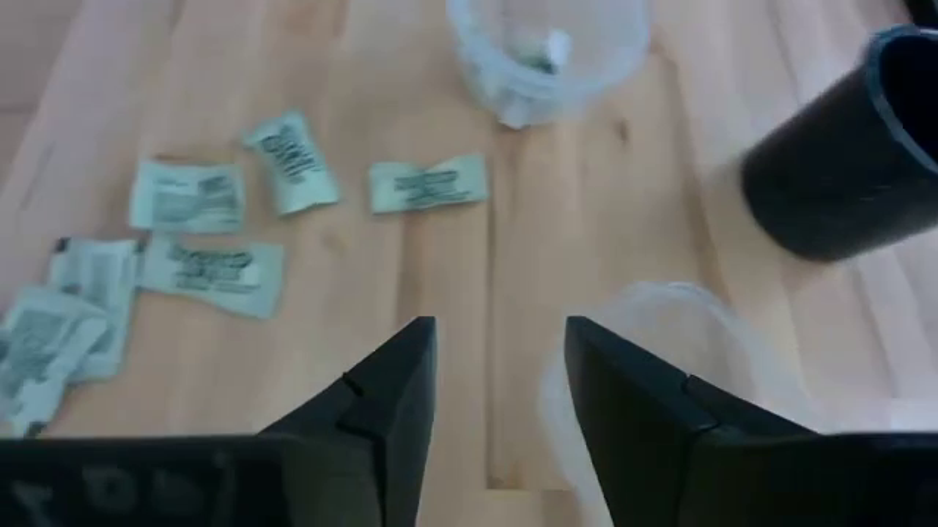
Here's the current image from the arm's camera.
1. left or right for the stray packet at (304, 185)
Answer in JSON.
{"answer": "left"}
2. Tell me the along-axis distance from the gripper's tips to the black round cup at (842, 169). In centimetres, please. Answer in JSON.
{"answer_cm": 13.6}
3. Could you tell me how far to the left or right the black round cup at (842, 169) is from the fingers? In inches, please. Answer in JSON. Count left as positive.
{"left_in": -6.8}
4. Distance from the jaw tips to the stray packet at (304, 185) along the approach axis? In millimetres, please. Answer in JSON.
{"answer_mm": 130}
